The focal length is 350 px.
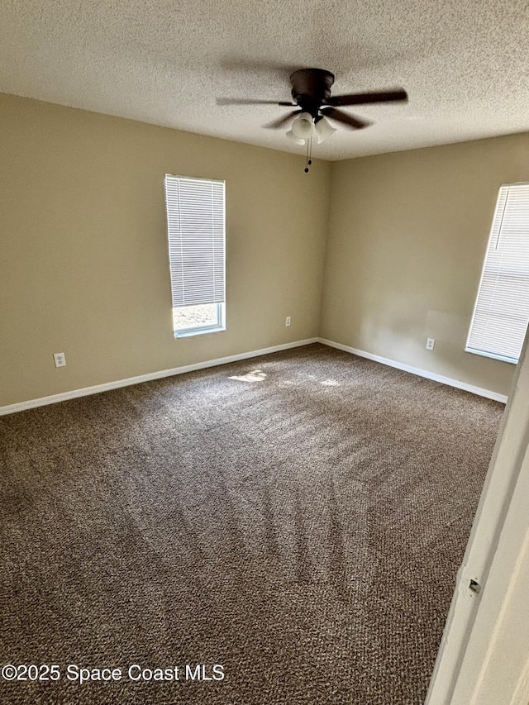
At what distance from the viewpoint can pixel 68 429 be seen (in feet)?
8.79

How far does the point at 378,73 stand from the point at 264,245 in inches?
87.2

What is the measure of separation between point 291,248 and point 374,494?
3064mm

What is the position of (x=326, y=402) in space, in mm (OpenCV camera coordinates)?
(578, 460, 3238)

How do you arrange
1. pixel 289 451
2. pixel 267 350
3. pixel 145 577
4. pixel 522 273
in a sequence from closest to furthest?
pixel 145 577 < pixel 289 451 < pixel 522 273 < pixel 267 350

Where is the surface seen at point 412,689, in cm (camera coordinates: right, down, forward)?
(51, 116, 121)

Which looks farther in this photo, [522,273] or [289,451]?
[522,273]

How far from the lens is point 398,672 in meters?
1.25

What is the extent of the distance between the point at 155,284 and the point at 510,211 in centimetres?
323

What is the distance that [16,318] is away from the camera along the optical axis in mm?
2717

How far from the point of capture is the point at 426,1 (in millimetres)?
1288

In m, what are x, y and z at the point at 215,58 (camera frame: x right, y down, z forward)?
(-0.25, -1.50, 1.78)

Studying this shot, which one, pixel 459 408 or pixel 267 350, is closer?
pixel 459 408

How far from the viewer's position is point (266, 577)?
158 centimetres

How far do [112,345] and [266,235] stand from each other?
2053mm

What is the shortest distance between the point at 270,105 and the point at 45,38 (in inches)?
52.1

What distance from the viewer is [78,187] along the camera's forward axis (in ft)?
9.04

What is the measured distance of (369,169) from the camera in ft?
12.9

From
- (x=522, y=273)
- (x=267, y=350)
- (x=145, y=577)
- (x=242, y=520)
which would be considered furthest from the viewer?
(x=267, y=350)

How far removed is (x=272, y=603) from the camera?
147 centimetres

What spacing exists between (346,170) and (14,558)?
180 inches

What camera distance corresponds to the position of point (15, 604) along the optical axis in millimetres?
1433

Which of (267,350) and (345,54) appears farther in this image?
(267,350)
